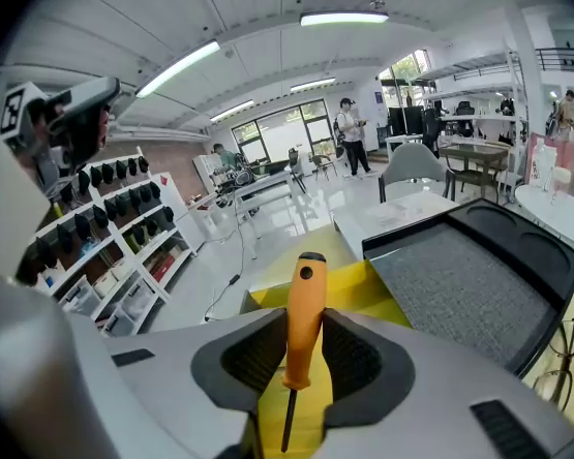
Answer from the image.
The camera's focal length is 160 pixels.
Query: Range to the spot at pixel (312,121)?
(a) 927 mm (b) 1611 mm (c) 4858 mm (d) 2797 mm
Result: (c) 4858 mm
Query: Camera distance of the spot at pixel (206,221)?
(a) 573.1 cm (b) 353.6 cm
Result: (b) 353.6 cm
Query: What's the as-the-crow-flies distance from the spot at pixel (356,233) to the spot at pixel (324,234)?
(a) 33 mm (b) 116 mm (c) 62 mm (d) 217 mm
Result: (b) 116 mm
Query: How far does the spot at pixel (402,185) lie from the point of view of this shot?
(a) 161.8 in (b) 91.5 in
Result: (b) 91.5 in
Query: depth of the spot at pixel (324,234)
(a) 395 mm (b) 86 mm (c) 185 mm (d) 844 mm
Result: (a) 395 mm
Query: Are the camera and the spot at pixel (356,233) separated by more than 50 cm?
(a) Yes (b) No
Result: (b) No
